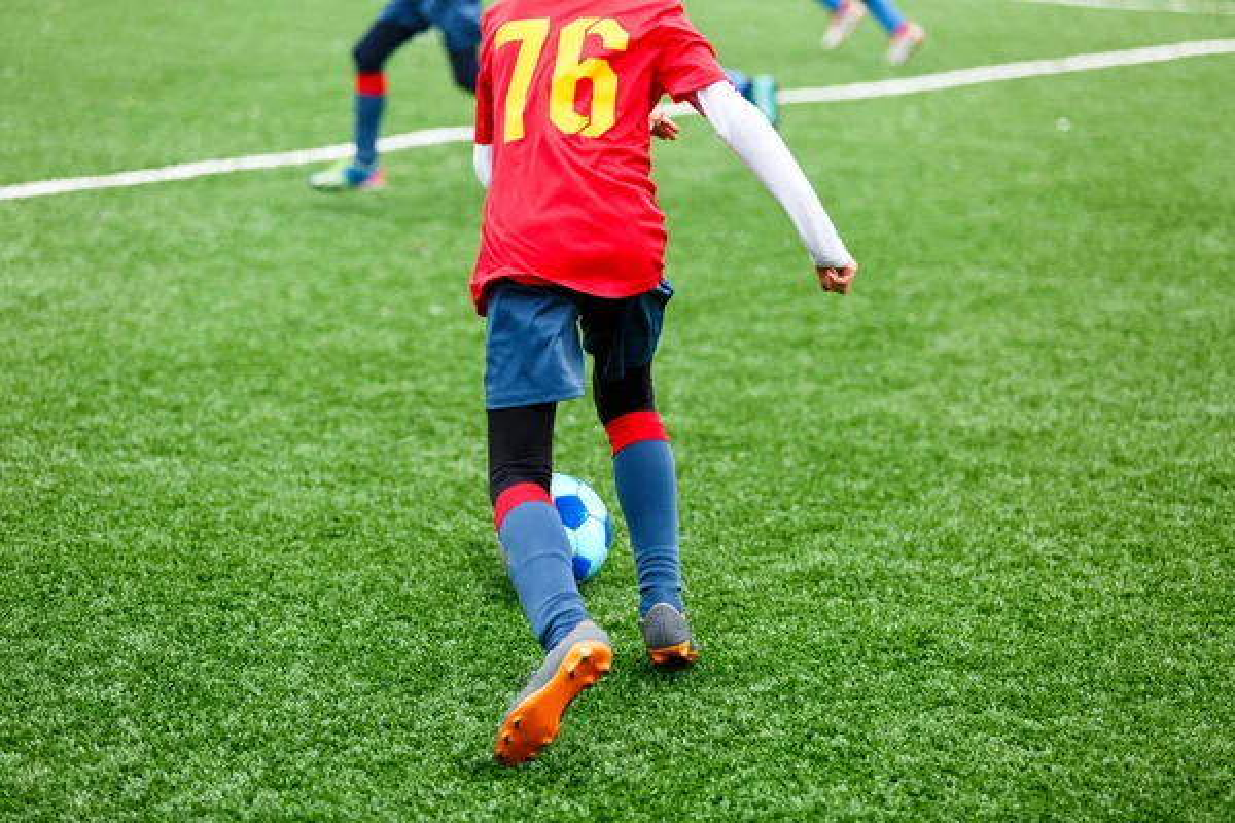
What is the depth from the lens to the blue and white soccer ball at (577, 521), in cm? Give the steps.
Opposite edges: (558, 473), (590, 580)
Actual span across the view ≈ 27.2 cm
Span in the image = √((590 - 558)² + (580 - 473)²) = 112 px
Focal length ≈ 2650 px
Depth = focal length · actual span / span in the image = 2650 · 27.2 / 112 = 643.6 cm
